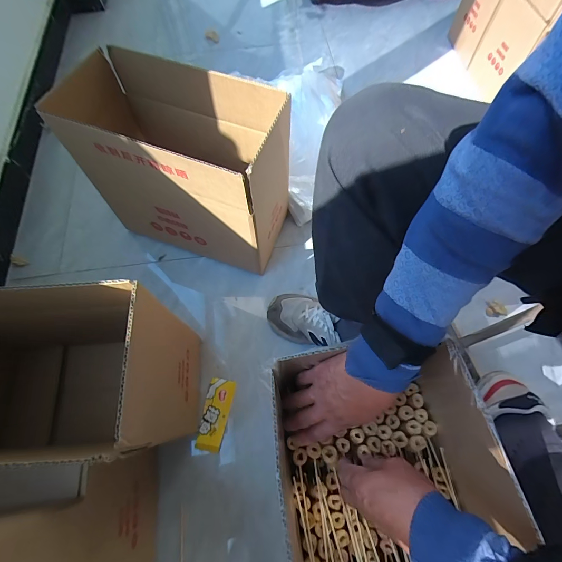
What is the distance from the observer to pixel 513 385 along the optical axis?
54.8 cm

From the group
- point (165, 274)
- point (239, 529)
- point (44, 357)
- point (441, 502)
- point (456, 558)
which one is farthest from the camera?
point (165, 274)

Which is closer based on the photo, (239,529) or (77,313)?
(239,529)

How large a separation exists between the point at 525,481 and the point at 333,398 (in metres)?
0.309

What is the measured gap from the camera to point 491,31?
0.951 meters

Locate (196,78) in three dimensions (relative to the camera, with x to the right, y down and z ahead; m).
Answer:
(-0.148, -0.355, 0.562)

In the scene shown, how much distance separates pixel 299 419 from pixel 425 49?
1.366m

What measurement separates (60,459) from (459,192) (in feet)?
1.437

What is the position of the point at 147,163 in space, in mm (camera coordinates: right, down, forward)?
(-215, -189, 517)

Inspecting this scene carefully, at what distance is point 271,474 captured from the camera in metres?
0.590

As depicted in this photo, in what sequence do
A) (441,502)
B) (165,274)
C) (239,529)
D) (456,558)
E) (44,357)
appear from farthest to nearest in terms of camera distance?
(165,274), (44,357), (239,529), (441,502), (456,558)

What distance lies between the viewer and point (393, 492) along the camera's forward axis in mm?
296

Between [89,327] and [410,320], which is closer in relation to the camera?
[410,320]

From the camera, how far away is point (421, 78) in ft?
3.580

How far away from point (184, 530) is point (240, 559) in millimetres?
107

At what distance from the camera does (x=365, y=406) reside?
0.341 meters

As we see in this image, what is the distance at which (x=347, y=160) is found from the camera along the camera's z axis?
0.298 m

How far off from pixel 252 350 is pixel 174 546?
14.06 inches

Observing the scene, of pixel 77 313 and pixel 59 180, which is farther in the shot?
pixel 59 180

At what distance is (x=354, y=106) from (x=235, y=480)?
612 mm

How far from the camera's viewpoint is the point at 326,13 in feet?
4.017

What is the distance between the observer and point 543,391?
2.263ft

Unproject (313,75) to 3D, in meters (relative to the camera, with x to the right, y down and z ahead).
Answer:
(0.096, -0.598, 0.933)
